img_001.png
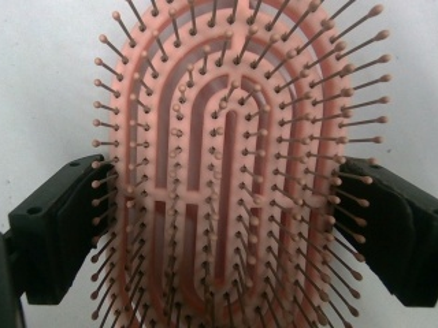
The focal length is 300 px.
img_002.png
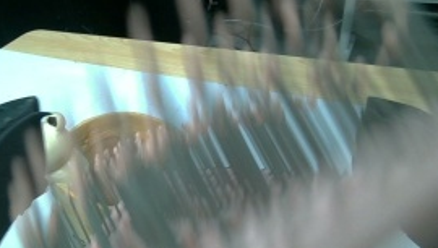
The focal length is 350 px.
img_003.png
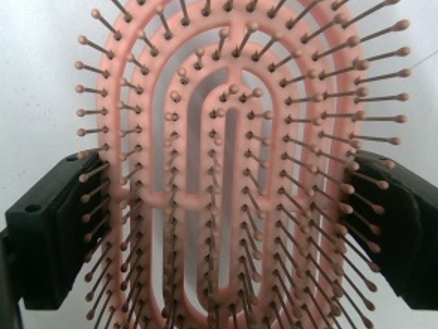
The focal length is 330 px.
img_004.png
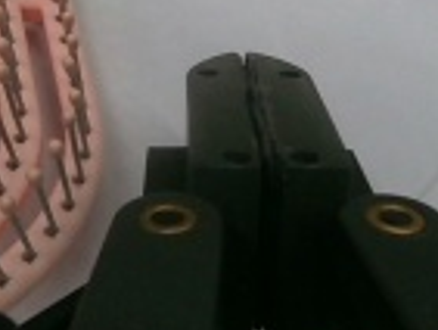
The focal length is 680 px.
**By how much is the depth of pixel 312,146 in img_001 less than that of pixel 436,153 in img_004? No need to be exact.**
4 centimetres

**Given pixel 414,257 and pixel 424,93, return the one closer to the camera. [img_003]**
Pixel 414,257

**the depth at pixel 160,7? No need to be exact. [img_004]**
13 centimetres

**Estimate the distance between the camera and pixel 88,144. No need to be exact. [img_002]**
20 centimetres

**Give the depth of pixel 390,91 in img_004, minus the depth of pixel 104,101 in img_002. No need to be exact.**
-22 centimetres

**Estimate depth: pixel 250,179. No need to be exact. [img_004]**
8 centimetres

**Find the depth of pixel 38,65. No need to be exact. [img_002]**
41 centimetres

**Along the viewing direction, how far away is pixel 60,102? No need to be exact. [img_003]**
12 centimetres

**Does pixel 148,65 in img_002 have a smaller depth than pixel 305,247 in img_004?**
No

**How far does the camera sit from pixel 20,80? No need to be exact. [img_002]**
39 centimetres

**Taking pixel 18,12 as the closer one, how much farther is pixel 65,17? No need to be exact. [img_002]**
20 centimetres

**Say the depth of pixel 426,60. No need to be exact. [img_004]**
13 centimetres

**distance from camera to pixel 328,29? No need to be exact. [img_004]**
13 centimetres

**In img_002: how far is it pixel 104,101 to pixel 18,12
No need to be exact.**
119 centimetres

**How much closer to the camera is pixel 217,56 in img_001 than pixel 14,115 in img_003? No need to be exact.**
5 centimetres

